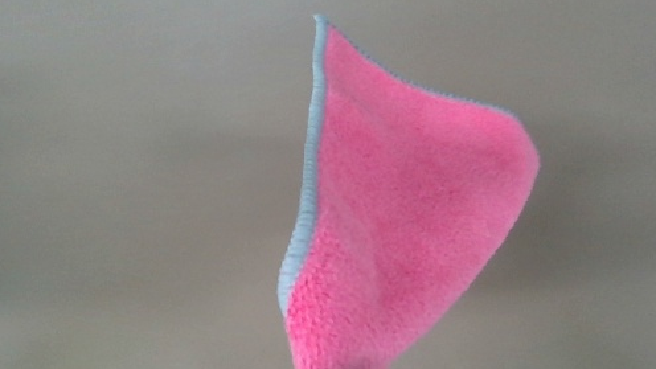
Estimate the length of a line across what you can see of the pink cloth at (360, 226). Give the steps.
True size ~ 9.9 cm
Endpoints: (292, 360), (430, 91)
Size in the image = sqrt((430 - 292)**2 + (360 - 91)**2) = 302 px
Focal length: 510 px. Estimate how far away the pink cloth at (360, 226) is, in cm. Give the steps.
Depth = focal length * true size / size in the image = 510 * 9.9 / 302 = 16.7 cm
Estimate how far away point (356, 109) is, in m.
0.170
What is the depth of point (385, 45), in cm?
51.6
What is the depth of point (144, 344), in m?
0.689
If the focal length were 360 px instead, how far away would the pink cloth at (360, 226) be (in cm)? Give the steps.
Depth = focal length * true size / size in the image = 360 * 9.9 / 302 = 11.8 cm
